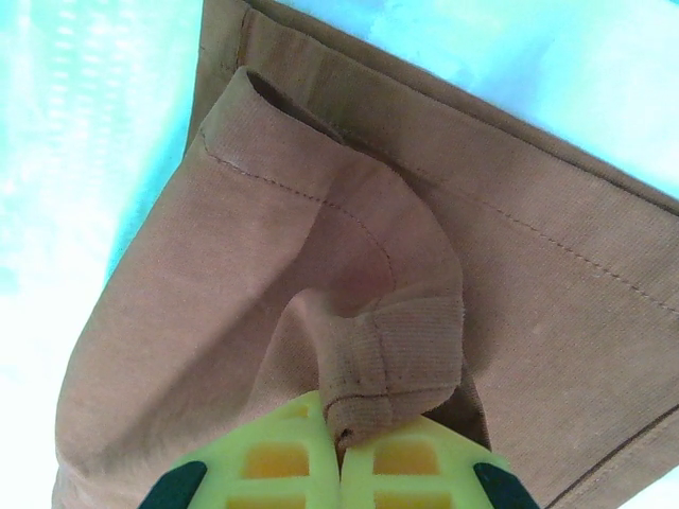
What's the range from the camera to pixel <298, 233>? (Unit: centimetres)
Around 12.5 cm.
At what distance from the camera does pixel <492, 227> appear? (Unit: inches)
Around 4.6 in.
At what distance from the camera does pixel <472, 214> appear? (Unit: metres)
Around 0.118 m.
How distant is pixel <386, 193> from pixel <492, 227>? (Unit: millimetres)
Around 31 mm.
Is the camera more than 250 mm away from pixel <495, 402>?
Nope.
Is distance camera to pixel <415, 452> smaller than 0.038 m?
Nope.
